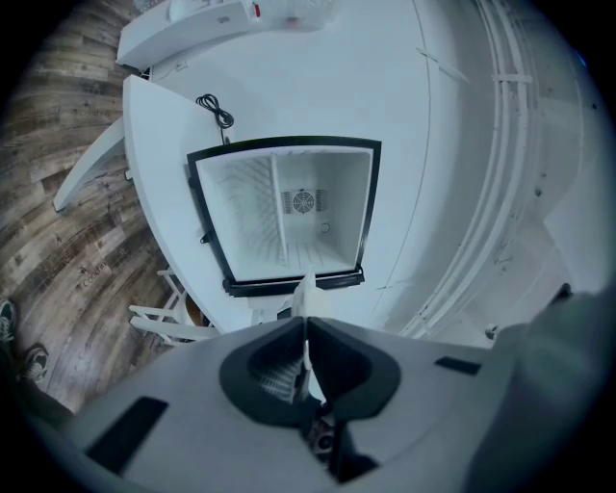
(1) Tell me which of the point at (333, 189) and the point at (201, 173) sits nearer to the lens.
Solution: The point at (201, 173)
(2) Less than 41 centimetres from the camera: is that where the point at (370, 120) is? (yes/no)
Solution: No
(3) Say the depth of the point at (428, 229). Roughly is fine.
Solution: 126 centimetres
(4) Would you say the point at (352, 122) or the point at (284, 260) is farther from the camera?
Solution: The point at (352, 122)
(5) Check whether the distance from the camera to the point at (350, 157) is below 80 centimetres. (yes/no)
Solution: Yes
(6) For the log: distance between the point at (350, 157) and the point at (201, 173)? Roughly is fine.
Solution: 40 centimetres
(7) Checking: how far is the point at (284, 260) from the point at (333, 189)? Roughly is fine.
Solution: 33 centimetres
